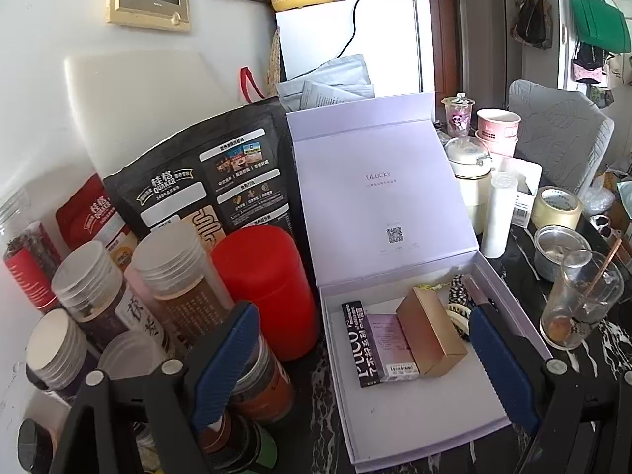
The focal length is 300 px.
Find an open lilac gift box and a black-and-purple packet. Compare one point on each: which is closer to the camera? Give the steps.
Open lilac gift box: pixel (427, 420), depth ~ 26.1 cm
Black-and-purple packet: pixel (363, 344), depth ~ 32.9 cm
Depths: 26.1 < 32.9
Answer: open lilac gift box
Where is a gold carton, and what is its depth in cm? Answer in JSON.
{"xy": [429, 336], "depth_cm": 29.6}
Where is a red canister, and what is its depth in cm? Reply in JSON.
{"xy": [265, 287], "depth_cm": 26.8}
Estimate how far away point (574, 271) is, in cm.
27.9
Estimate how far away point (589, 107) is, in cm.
54.2
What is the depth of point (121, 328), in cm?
15.7
